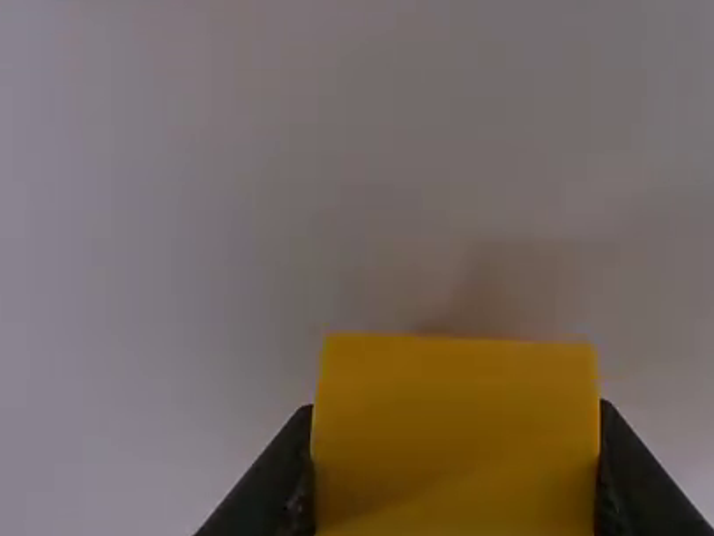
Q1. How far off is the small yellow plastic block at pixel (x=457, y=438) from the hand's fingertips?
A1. 2.0 centimetres.

